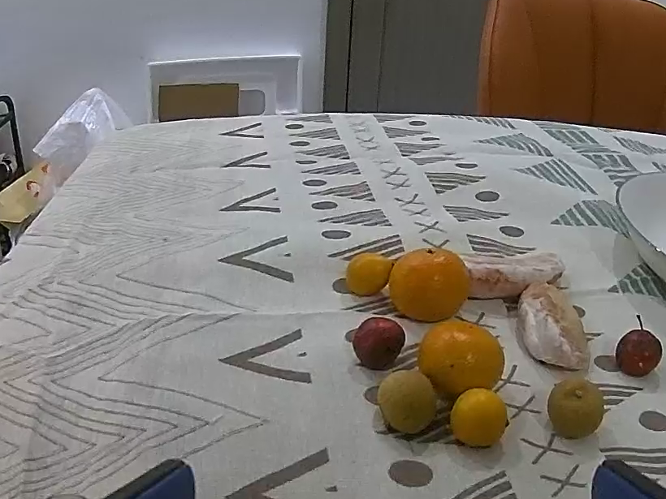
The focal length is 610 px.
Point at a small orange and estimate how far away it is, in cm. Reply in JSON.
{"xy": [459, 353], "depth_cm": 26.5}
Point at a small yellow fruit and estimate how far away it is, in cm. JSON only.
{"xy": [477, 419], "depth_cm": 24.9}
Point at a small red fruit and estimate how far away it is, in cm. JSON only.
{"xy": [378, 341], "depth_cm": 28.5}
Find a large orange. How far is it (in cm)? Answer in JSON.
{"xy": [427, 280], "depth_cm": 31.5}
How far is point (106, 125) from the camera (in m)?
1.467
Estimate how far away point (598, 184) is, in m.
0.501
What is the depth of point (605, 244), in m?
0.405
